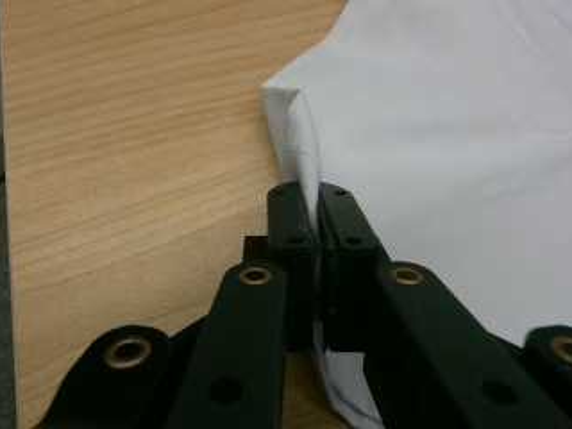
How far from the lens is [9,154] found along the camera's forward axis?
0.125m

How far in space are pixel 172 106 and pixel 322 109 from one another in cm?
5.3

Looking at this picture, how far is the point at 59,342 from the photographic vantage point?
9.7 centimetres

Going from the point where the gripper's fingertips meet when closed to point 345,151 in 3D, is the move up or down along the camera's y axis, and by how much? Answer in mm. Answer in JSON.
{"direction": "up", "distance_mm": 28}

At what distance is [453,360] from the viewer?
2.14 inches

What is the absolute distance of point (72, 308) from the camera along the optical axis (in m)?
0.101

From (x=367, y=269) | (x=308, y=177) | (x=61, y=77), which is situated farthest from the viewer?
(x=61, y=77)

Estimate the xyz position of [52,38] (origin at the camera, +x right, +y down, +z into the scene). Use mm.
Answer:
(-95, -72, 153)

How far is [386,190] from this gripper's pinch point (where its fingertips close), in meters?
0.030

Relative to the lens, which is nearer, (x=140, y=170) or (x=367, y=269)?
(x=367, y=269)

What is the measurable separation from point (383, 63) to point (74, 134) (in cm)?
11.6

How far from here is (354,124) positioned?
0.443 ft

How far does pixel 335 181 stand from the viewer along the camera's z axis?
12.3 centimetres

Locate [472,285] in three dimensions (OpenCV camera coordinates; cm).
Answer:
(5.1, 1.9, 10.8)

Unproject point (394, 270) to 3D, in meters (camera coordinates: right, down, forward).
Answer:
(0.020, 0.011, 0.074)

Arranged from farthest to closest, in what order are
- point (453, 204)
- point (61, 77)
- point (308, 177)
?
point (61, 77) > point (453, 204) > point (308, 177)

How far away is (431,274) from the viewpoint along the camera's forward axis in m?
0.073

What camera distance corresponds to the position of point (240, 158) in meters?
0.126

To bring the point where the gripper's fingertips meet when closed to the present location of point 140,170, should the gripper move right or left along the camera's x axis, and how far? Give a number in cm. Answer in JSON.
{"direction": "left", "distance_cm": 5.4}

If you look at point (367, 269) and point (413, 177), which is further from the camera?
point (413, 177)

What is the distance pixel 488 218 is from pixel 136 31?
0.149 meters

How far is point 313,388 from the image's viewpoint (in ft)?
0.282

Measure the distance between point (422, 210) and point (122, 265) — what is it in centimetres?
9.0

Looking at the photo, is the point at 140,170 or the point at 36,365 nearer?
the point at 36,365

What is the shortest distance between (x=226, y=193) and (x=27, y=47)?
109 mm

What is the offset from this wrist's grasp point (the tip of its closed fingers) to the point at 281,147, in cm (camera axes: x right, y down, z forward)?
(-0.8, -2.8, 1.2)
